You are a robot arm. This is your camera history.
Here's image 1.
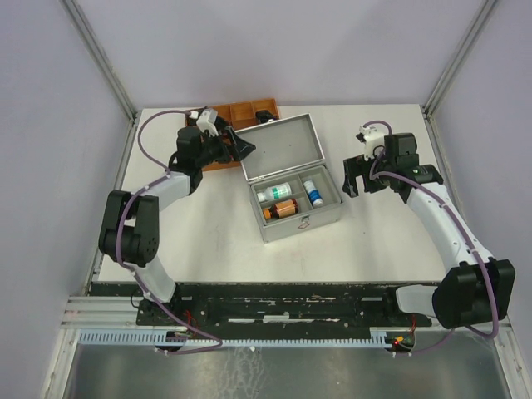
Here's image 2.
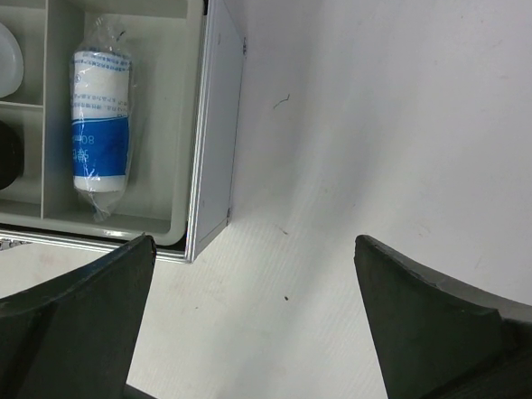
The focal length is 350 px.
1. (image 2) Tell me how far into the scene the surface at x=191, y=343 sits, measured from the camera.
about 0.330 metres
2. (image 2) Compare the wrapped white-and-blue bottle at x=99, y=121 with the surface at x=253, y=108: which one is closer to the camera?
the wrapped white-and-blue bottle at x=99, y=121
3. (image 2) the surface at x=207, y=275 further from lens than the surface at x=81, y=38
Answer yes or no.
yes
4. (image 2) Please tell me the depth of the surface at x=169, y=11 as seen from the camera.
about 0.207 metres
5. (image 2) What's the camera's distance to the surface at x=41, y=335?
about 0.070 metres
